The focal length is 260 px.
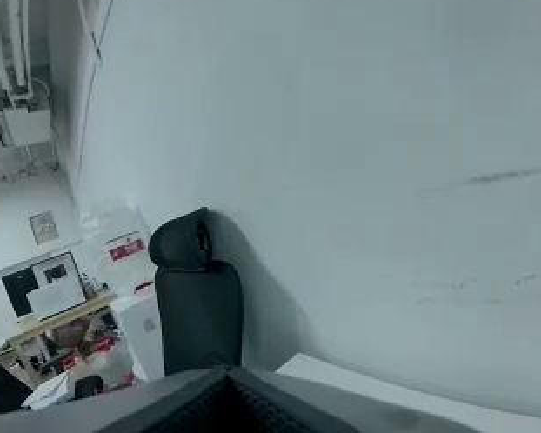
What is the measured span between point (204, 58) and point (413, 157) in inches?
20.69

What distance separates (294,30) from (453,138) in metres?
0.304

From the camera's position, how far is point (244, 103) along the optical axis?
54.8 centimetres

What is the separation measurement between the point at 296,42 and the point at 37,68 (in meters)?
3.665

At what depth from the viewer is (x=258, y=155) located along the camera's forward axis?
56.5 centimetres

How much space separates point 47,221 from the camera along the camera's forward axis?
4.490 meters

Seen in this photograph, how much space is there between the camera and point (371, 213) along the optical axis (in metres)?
0.419

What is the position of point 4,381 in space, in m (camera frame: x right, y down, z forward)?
(-1.597, 0.984, 0.920)

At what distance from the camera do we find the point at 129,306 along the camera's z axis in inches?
44.01

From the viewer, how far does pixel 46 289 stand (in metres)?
1.775

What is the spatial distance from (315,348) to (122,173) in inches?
52.09

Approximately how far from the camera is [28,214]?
4.213 meters

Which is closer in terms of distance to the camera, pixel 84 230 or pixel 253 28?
pixel 253 28

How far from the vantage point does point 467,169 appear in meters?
0.305

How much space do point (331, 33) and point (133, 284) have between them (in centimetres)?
132.0

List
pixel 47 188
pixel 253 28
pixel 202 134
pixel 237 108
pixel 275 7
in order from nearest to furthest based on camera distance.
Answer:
pixel 275 7 < pixel 253 28 < pixel 237 108 < pixel 202 134 < pixel 47 188

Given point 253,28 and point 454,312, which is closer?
point 454,312

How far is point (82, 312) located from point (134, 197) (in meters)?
1.474

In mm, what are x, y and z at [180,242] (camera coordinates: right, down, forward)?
(-277, 78, 774)

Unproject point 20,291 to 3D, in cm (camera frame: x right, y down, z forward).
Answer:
(-276.2, 77.9, 206.6)

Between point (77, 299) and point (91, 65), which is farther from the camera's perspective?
point (77, 299)

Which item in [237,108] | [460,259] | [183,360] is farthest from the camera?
[183,360]

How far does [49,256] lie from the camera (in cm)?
442.7
